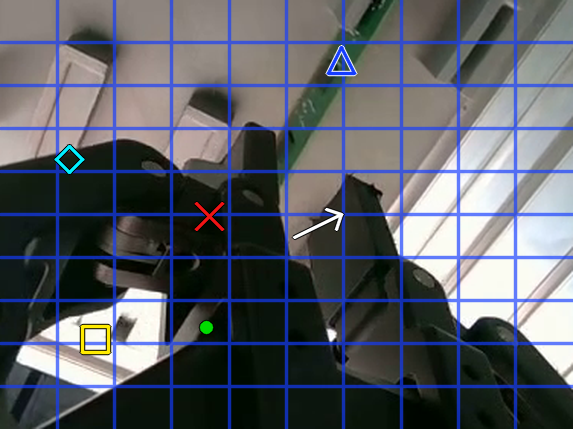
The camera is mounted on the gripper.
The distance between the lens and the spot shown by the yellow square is 11.3 inches.
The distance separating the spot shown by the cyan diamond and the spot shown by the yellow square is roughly 8.0 inches.
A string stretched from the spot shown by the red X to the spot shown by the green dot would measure 1.0 inches.
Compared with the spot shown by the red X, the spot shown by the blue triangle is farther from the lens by 3.3 inches.
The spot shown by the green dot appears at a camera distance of 3.9 inches.
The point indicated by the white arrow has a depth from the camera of 5.9 inches.
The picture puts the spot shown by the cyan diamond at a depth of 4.0 inches.
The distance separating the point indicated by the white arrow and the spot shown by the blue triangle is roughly 2.8 inches.
